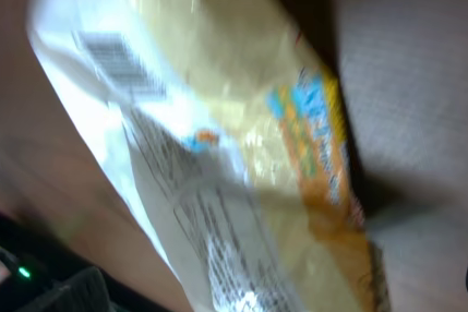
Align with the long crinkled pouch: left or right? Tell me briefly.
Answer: left
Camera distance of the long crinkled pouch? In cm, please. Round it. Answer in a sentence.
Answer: The camera is 13 cm from the long crinkled pouch.
